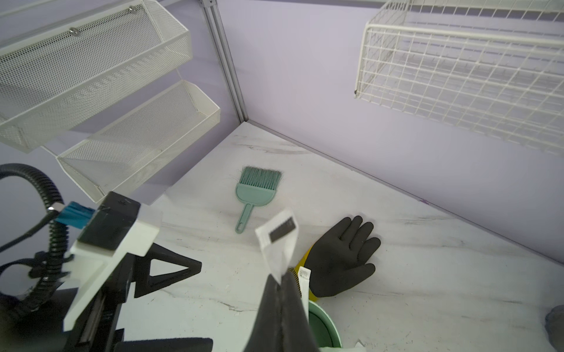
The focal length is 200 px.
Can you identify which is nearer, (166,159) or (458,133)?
(458,133)

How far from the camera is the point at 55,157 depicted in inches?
15.75

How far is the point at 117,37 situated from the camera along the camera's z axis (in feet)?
1.32

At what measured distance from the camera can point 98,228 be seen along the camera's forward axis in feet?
0.47

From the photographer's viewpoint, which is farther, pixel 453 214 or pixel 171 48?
pixel 453 214

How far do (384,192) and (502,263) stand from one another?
0.785 ft

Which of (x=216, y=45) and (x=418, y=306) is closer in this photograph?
(x=418, y=306)

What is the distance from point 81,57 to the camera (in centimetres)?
37.4

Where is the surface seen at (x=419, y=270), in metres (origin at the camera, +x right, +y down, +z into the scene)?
(0.288, 0.187, 0.402)

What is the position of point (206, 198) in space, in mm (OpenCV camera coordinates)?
(-210, 71, 576)

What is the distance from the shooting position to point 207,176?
62.7 cm

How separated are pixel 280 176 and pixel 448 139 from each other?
0.39 meters

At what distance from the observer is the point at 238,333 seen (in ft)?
1.25

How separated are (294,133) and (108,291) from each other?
0.58 m

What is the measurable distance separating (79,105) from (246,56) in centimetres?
42.0

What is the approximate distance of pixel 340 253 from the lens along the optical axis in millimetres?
420

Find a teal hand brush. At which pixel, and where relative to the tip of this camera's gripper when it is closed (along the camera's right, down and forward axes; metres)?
(258,189), offset (-0.058, -0.006, 0.468)

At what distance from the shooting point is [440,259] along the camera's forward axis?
40.8cm
